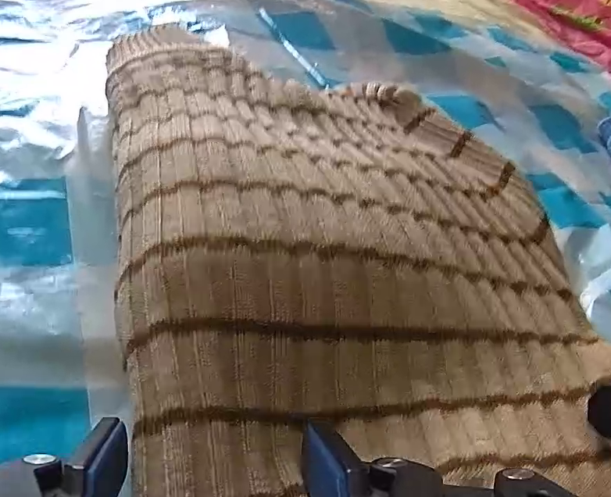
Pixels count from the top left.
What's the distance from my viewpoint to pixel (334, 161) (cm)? I'd estimate 24.3 centimeters.
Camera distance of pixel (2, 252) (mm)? Roughly 211 millimeters.
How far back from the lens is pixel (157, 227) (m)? That's 0.184 meters.
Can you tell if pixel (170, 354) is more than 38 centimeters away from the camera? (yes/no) no
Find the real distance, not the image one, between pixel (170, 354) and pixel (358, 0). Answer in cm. Best guess: 56.3 centimeters.
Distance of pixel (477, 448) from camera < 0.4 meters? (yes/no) yes
